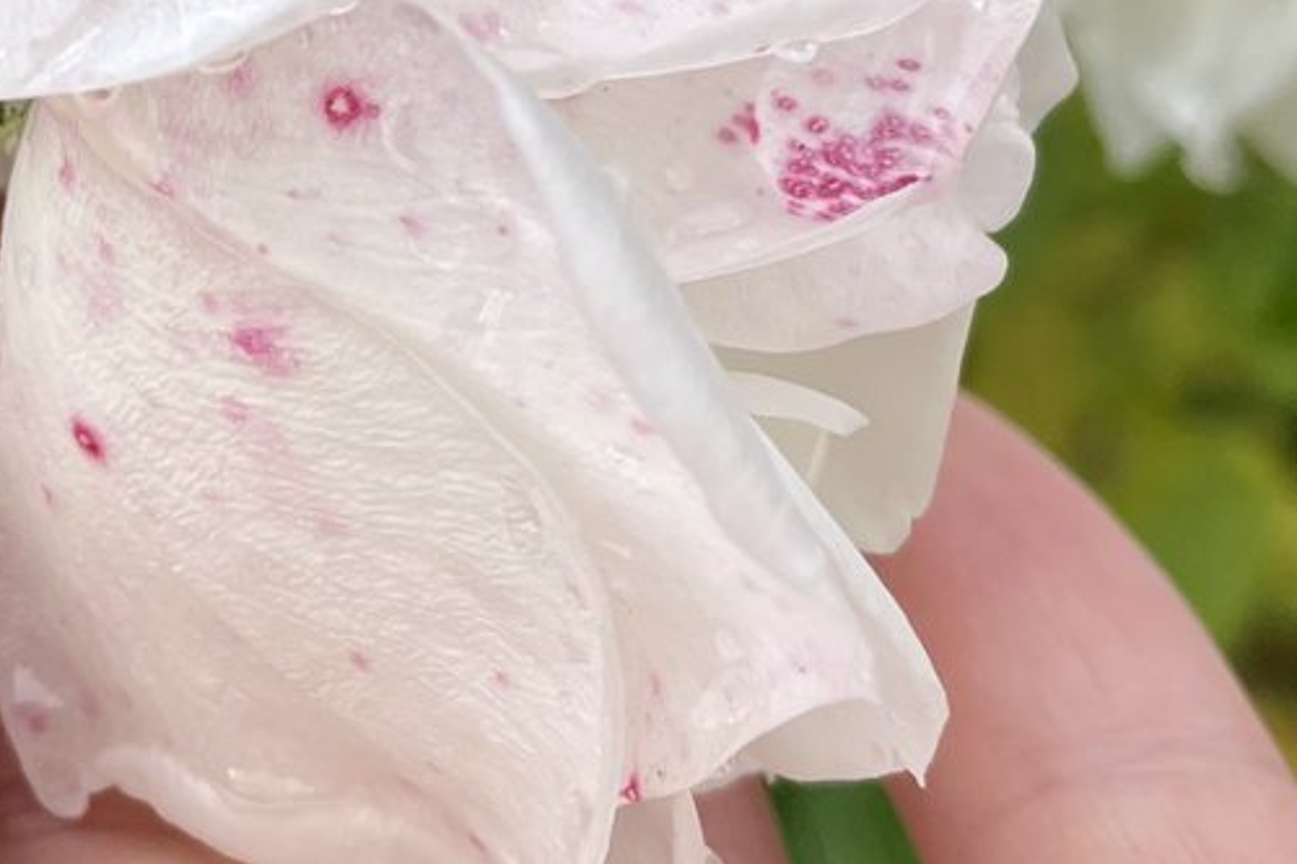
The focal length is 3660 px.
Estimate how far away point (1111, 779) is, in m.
0.21
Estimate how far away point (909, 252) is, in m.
0.16
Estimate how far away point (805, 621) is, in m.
0.15
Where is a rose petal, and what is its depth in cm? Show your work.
Position in the image: (382, 481)
Endpoints: (19, 193), (849, 771)
Size in pixels = √((849 - 19)² + (771 - 193)²) = 1011 px
Actual size ≈ 4.3 cm
Distance from the camera = focal length · actual size / size in pixels = 3660 · 4.3 / 1011 = 15.6 cm
